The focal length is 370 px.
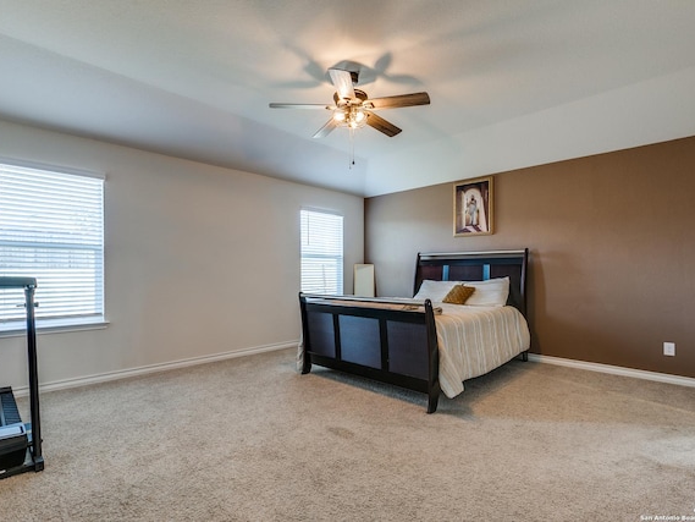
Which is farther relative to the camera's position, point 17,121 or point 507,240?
point 507,240

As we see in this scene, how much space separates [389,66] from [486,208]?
2.67 m

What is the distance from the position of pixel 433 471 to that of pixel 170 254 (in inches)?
143

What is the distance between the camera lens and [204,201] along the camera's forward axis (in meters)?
4.61

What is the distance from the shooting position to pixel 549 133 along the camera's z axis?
4014 millimetres

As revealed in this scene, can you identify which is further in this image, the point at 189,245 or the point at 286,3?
the point at 189,245

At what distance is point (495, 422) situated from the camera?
273cm

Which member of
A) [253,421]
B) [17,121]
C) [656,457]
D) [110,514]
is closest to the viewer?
[110,514]

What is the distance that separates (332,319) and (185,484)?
2.00 m

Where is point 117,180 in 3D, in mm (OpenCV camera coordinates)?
(-2427, -853, 3945)

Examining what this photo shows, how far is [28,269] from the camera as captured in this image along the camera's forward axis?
11.4 feet

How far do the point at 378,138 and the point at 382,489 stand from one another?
12.8 ft

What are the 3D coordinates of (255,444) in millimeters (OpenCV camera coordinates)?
(-603, 1208, 2441)

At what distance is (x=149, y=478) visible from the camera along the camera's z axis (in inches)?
81.4

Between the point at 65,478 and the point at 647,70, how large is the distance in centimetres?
497

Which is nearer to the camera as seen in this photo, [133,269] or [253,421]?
[253,421]

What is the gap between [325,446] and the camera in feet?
7.85

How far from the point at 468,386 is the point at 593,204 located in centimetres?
252

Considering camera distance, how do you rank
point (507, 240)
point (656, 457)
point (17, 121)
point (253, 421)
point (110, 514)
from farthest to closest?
point (507, 240)
point (17, 121)
point (253, 421)
point (656, 457)
point (110, 514)

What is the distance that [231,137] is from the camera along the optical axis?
4146mm

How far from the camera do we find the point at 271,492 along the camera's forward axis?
1.93 metres

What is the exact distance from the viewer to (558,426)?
8.69 feet

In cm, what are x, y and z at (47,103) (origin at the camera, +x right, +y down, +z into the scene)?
(-255, -134, 318)
